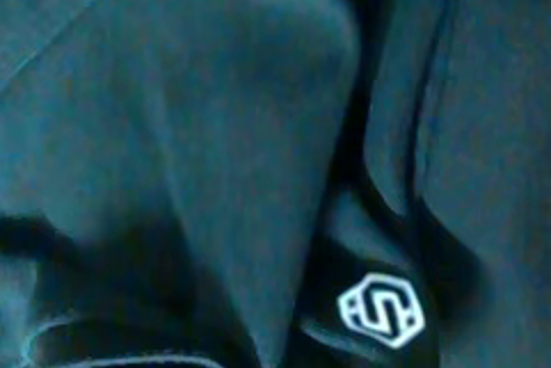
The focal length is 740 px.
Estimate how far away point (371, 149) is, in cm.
18.2
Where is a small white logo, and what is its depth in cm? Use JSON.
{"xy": [382, 314], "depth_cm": 18.3}
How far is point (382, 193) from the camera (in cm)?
18.4
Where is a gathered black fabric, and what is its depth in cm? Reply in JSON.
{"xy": [174, 56], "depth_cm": 18.5}
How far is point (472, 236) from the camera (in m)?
0.186
